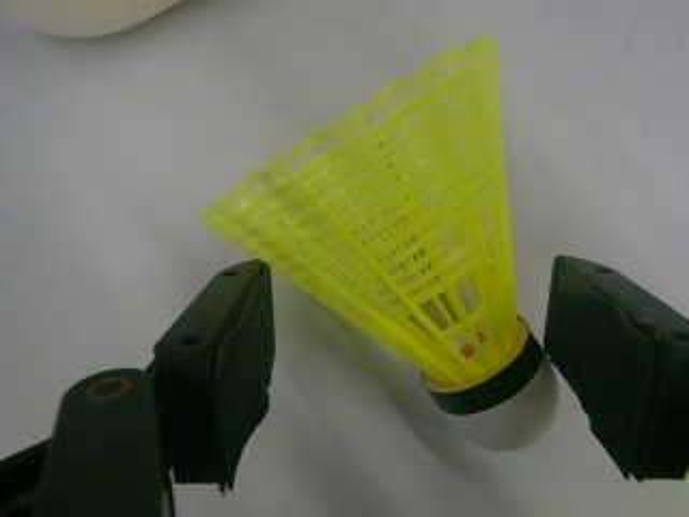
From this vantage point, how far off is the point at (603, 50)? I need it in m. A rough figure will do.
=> Roughly 0.13 meters.
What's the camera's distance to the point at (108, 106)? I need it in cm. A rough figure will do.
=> Roughly 13 centimeters.
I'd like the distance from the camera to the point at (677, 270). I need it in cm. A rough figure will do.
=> Roughly 12 centimeters.
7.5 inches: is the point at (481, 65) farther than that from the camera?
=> No.
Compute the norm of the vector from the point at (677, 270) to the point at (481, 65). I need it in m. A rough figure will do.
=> Roughly 0.08 meters.
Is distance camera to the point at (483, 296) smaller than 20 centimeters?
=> Yes.
